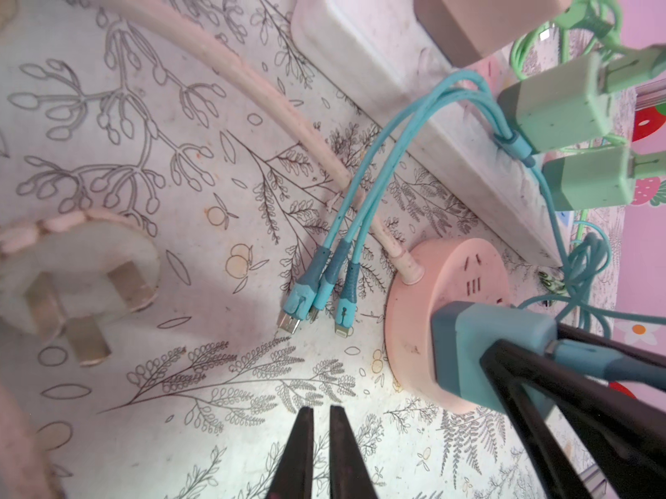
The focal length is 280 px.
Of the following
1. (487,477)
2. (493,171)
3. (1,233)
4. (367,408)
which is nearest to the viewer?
(1,233)

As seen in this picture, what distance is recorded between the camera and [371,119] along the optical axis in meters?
0.16

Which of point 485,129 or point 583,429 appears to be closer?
point 583,429

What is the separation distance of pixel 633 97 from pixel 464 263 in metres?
0.75

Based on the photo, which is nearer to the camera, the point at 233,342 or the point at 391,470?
the point at 233,342

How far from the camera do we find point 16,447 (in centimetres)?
5.6

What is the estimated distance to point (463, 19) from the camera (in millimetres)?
126

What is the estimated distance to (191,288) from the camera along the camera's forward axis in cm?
10.2

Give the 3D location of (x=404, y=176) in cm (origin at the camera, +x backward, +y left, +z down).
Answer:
(-17.6, -4.4, -4.2)

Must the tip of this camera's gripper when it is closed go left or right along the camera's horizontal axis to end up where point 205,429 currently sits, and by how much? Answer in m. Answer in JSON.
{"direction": "left", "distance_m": 0.046}

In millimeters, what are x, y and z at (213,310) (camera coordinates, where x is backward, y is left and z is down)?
(-107, 47, 23)

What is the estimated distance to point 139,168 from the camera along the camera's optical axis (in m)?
0.09

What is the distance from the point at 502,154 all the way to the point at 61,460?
0.25m

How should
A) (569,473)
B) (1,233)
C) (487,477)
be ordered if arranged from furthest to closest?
(487,477)
(569,473)
(1,233)

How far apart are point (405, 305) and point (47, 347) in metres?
0.15

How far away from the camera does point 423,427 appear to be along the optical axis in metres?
0.19

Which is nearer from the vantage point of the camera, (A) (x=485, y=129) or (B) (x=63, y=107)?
(B) (x=63, y=107)

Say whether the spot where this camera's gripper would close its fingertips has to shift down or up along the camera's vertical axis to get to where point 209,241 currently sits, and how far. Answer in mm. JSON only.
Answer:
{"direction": "up", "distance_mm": 57}

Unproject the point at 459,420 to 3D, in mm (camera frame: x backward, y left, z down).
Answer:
(-222, -101, 128)

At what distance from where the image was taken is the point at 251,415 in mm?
117

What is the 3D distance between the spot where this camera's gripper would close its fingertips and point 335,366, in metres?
0.05

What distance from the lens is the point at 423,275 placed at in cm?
16.0

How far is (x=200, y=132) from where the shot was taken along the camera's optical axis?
0.342ft

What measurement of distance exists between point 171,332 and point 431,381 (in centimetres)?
12.9

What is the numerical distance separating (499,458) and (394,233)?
25.4cm

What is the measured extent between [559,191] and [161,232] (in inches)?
10.40

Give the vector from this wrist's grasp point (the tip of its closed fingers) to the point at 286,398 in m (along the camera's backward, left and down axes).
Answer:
(-0.036, 0.018, 0.010)
